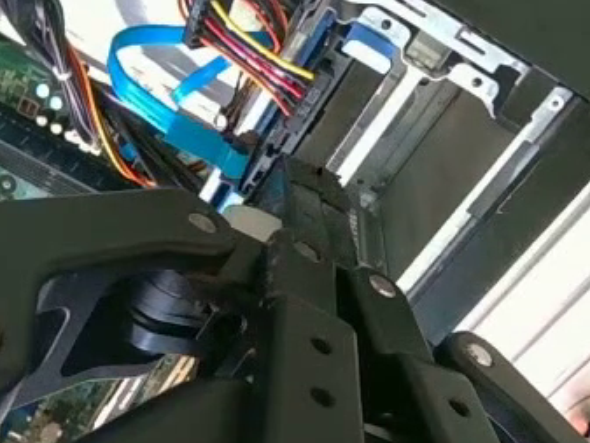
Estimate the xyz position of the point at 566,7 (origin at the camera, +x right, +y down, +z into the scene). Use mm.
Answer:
(79, -62, 206)

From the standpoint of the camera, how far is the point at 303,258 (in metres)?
0.13

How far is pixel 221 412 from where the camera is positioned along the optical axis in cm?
8.4

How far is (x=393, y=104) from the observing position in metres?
0.24

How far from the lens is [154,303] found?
113 millimetres

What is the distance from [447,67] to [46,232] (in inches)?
6.77

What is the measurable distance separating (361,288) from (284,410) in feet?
0.19

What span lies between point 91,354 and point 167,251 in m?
0.02

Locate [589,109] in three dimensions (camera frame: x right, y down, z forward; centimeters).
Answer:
(9.1, -3.5, 22.0)

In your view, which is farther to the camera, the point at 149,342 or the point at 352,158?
the point at 352,158

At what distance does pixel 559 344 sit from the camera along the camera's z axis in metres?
0.48

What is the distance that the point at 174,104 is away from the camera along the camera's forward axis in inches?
13.36

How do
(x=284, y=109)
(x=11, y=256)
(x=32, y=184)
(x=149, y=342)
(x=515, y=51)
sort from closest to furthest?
(x=11, y=256) < (x=149, y=342) < (x=515, y=51) < (x=284, y=109) < (x=32, y=184)

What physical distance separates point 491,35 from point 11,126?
0.28 metres

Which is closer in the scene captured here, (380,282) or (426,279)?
(380,282)

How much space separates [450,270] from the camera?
250 millimetres

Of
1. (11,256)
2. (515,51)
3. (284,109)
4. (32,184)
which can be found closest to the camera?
(11,256)

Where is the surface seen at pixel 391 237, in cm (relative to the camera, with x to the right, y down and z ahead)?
(5.0, 0.8, 36.7)

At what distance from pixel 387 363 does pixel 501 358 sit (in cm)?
2.7

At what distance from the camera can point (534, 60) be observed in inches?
8.40

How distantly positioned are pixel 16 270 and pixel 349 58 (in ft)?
0.56

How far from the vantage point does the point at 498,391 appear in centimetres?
11.6

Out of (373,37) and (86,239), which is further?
(373,37)
